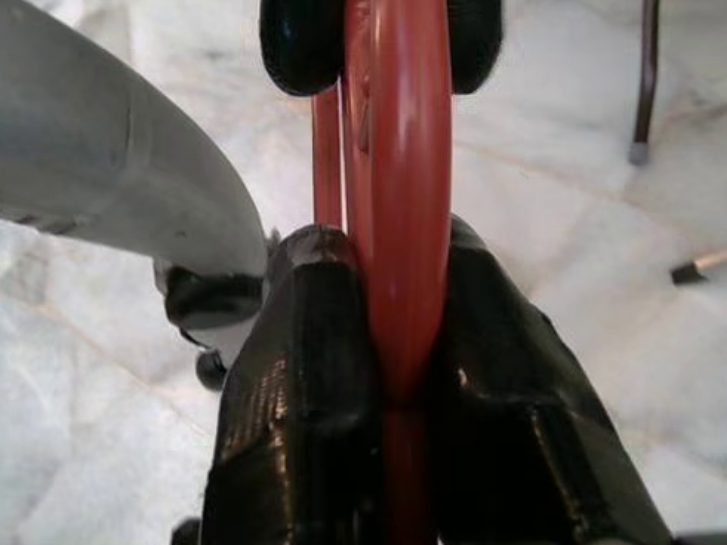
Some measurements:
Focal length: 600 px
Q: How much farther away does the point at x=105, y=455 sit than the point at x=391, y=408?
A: about 716mm
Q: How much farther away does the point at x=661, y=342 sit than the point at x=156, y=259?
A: about 373mm
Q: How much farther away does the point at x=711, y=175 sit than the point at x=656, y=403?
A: about 125mm
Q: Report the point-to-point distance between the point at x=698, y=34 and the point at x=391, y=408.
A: about 1083mm
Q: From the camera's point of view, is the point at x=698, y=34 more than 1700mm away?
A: no
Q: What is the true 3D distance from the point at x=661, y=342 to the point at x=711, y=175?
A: about 269mm
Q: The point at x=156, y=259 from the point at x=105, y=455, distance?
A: about 517mm
